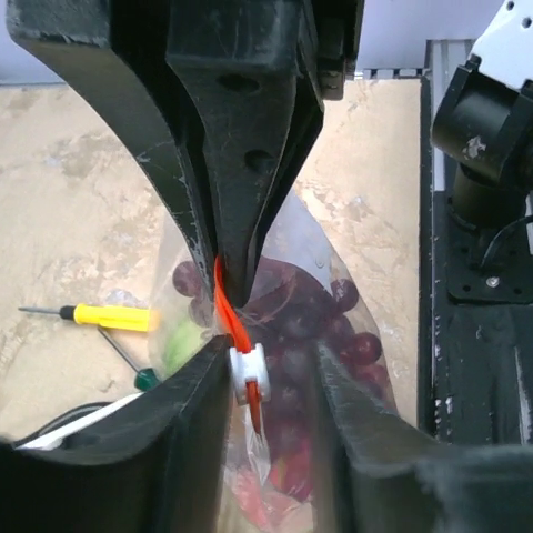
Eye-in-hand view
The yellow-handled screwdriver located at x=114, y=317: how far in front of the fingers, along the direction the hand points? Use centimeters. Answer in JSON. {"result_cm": 17.3}
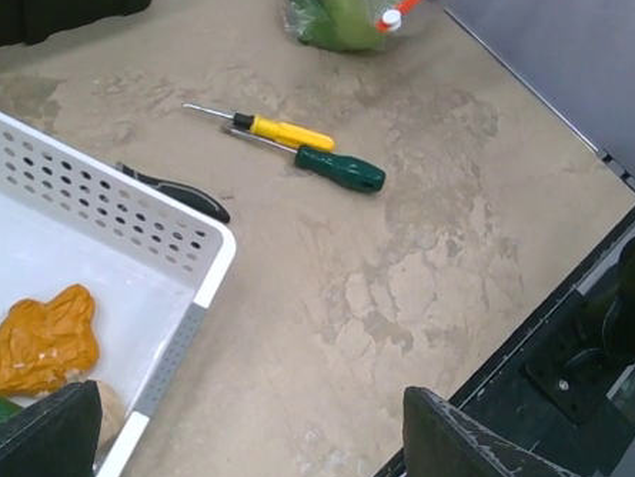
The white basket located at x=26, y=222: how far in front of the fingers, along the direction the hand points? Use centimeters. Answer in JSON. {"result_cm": 27.4}
